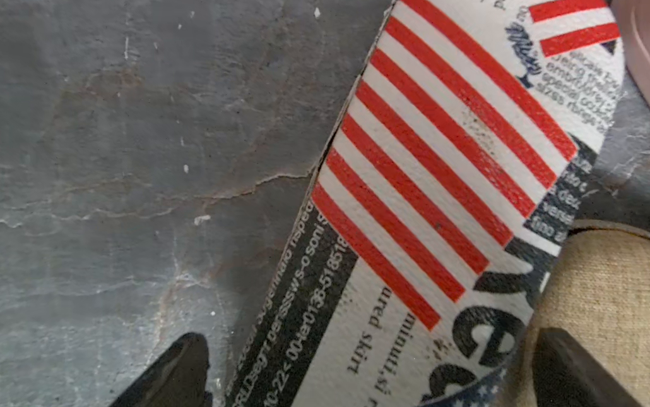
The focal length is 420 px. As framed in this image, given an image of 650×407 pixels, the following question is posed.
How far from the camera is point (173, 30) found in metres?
0.119

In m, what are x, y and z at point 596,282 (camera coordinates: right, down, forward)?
(0.070, 0.019, 0.107)

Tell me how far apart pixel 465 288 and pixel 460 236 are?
0.036ft

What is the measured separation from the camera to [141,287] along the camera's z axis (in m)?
0.136

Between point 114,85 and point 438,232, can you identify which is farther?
point 114,85

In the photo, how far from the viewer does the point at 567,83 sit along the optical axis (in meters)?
0.088

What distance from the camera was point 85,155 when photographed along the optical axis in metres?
0.127

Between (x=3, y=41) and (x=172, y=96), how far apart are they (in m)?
0.045

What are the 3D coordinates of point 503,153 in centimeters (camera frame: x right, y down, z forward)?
(4.0, -1.0, 9.1)

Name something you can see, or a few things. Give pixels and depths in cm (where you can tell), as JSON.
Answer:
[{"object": "tan case", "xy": [620, 287], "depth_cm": 10.6}, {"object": "flag-print glasses case", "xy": [431, 181]}]

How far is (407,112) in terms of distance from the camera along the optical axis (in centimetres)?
9.4

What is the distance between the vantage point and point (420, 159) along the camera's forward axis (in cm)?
9.5

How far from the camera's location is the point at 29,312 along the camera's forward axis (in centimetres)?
13.7

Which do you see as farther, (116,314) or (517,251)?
(116,314)

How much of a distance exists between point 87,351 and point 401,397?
0.093m

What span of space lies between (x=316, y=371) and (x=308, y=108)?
0.212 feet

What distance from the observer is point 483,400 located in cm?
10.5
